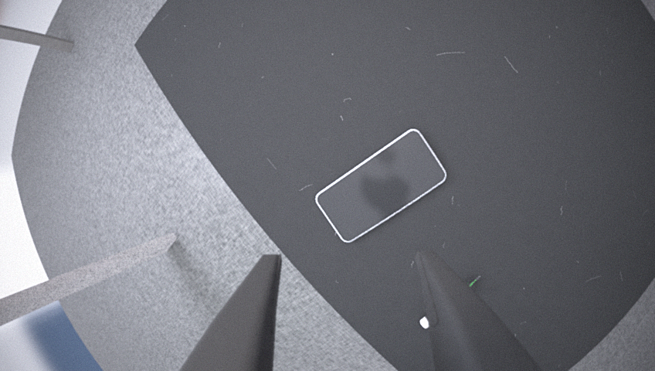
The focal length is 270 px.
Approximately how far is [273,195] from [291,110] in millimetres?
110

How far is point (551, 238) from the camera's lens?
264 mm

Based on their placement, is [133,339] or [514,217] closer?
[514,217]

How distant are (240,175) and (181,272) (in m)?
1.495

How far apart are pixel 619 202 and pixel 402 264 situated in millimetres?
364

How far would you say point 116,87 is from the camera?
57.76 inches

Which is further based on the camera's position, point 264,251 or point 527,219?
point 264,251

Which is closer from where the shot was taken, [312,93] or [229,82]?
[312,93]

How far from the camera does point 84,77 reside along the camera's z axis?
1.576 m

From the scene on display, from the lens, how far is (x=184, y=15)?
342 millimetres

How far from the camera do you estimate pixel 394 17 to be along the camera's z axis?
0.918 feet

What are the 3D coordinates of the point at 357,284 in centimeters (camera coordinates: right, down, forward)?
(3.8, 12.6, 32.7)

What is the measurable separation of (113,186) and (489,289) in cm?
221.2

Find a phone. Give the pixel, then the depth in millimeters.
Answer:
(381, 185), 299 millimeters

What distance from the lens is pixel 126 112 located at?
145.5 cm

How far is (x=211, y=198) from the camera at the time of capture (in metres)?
1.350

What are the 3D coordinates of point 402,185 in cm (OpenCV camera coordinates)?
(8.4, 0.0, 29.4)

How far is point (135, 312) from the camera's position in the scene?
167.9 cm
